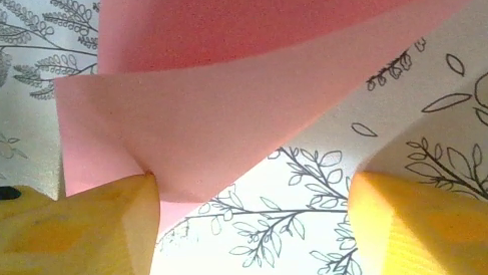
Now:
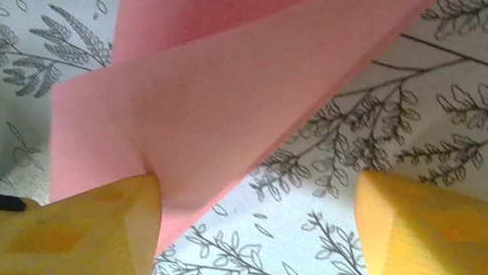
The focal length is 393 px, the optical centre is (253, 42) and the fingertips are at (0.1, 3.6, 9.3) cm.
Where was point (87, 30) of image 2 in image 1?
[20, 7]
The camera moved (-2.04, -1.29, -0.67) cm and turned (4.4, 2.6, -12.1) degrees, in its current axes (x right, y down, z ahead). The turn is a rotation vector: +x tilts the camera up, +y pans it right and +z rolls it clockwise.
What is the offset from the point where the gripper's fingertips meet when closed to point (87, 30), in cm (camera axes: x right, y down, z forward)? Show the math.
In image 1: (20, 7)
Lens distortion: small
With the camera's turn undone = (20, 7) rotated by (-4.4, -2.6, 12.1) degrees = (7, -14)
Disparity in x = 7 - 87 = -80 px
Pixels from centre = 7 - 253 = -246 px
Depth = (focal length * move right - pixels from centre * move ahead) / disparity = (393 * (-2.04) - (-246) * (-0.67)) / (-80) = (-801.72 - 164.82) / (-80) = -966.54 / (-80) = 12.1 cm
Right of the camera = (x - centre x) * depth / focal length = (87 - 253) * 12.1 / 393 = -5.1 cm
Down from the camera = (y - centre y) * depth / focal length = (30 - 42) * 12.1 / 393 = -0.4 cm
From the fingertips = (right, down, depth) - fingertips = (-5.1, -0.4, 12.1) - (0.1, 3.6, 9.3) = (-5.2, -4.0, 2.8) cm
Would the fingertips close on that exact spot? no
